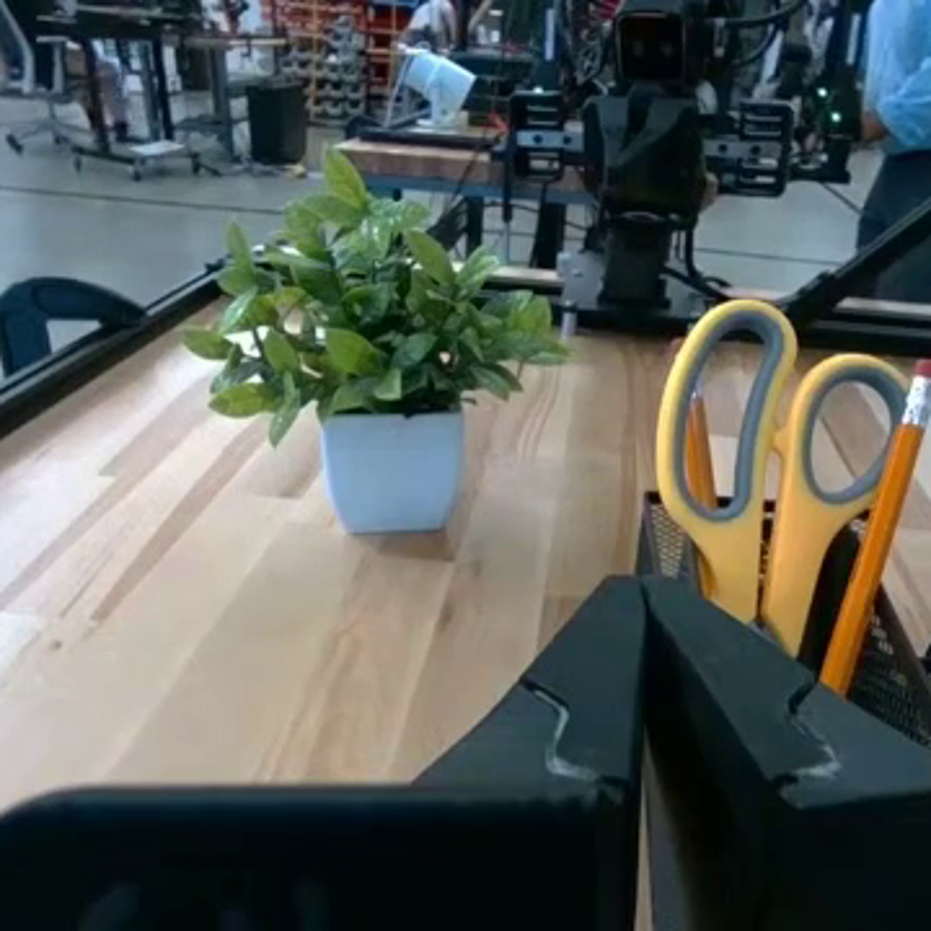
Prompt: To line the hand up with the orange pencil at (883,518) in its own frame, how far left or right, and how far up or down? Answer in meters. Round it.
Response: Right: 0.07 m and down: 0.04 m.

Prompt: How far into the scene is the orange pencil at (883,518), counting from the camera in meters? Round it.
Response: ~0.23 m.

